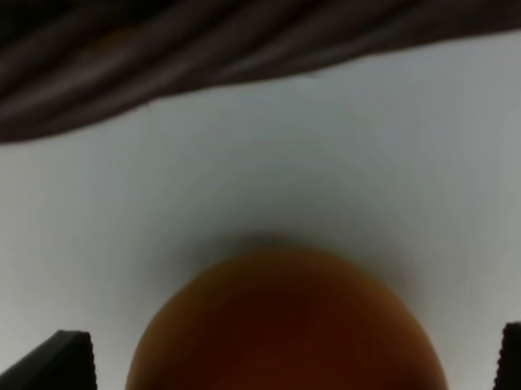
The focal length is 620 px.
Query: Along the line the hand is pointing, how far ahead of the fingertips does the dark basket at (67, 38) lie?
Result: Moving straight along its axis, the tool tip reaches the level of the dark basket at (67, 38) after 0.023m.
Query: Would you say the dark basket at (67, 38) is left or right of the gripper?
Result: To grasp the dark basket at (67, 38), the jaws have to slide left.
